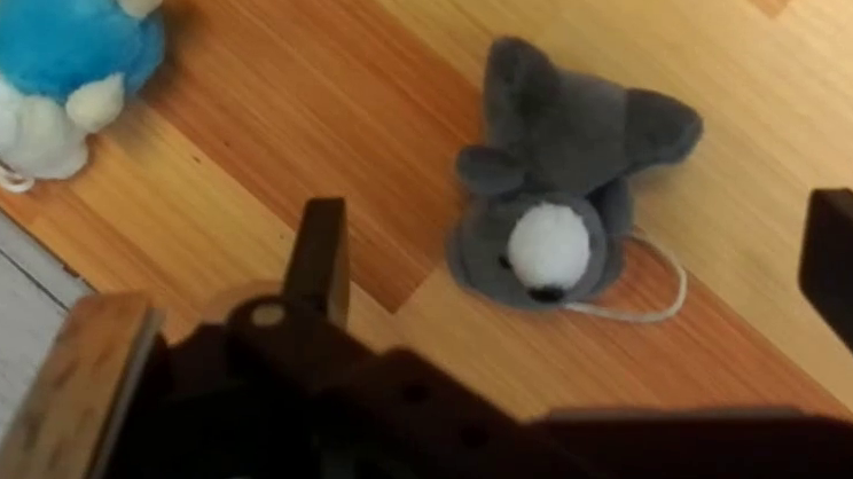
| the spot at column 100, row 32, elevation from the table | 3.1 cm |
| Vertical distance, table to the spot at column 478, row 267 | 2.2 cm |
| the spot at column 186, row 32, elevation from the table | 0.0 cm |
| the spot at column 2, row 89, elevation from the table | 3.5 cm |
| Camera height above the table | 22.2 cm |
